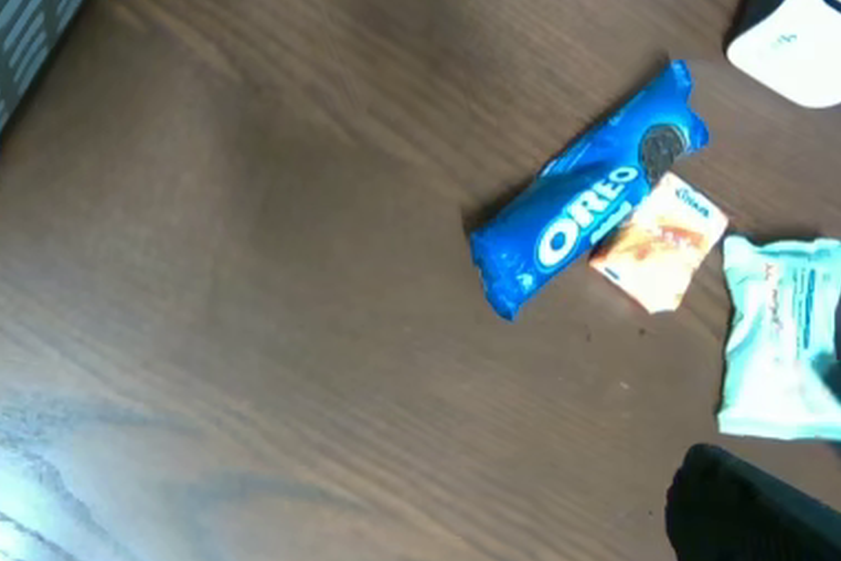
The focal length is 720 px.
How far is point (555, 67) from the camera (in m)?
0.457
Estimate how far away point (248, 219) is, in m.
0.399
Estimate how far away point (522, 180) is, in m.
0.441
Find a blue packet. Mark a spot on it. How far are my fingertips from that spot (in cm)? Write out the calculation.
Where the fingertips would meet: pixel (317, 483), depth ≈ 9.5 cm
Blue packet: pixel (592, 184), depth ≈ 41.2 cm
Forward = object depth − fingertip depth = 41.2 − 9.5 = 31.7 cm
Right of the fingertips ≈ 15.5 cm
Down from the fingertips ≈ -6.0 cm
Distance = √(forward² + right² + down²) = √(31.7² + 15.5² + (-6.0)²) = 35.8 cm
